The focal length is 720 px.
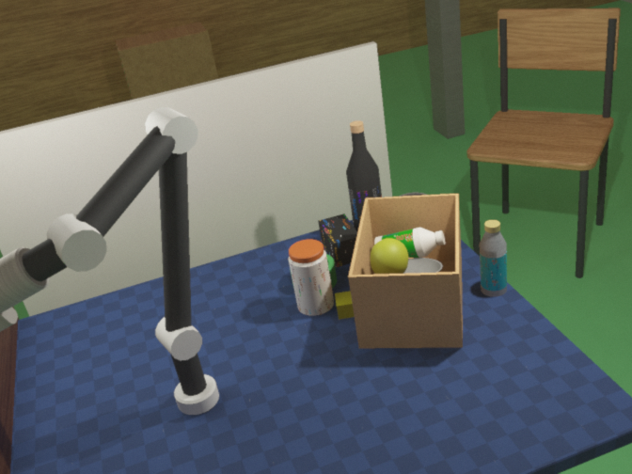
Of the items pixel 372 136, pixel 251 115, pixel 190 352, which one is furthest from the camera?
pixel 372 136

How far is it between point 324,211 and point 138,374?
2.633 ft

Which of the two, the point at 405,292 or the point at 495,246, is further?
the point at 495,246

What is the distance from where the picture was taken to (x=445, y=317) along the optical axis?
1.328 meters

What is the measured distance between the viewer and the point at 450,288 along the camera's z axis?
1292 mm

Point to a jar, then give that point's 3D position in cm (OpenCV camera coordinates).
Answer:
(310, 277), at (-1.0, 8.3, 145.5)

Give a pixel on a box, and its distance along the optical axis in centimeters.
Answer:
(339, 238), 163.9 centimeters

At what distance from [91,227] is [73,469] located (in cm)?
51.7

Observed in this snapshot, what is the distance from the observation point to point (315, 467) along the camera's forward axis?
1.164m

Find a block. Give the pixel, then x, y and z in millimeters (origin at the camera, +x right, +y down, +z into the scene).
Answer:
(344,305), at (59, 140, 1472)

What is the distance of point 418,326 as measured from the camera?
1350 mm

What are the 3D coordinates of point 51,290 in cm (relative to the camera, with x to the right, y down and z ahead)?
(-69.1, 13.9, 189.2)

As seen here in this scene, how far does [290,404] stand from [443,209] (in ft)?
1.782

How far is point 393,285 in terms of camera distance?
4.293 ft

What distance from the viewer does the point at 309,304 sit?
1490 mm

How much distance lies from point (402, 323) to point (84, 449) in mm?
615

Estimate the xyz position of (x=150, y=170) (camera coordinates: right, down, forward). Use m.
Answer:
(-0.240, -0.096, 1.046)

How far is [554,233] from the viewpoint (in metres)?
2.838

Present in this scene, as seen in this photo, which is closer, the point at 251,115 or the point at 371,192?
the point at 371,192

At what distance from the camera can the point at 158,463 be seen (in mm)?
1224

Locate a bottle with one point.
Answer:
(493, 260)
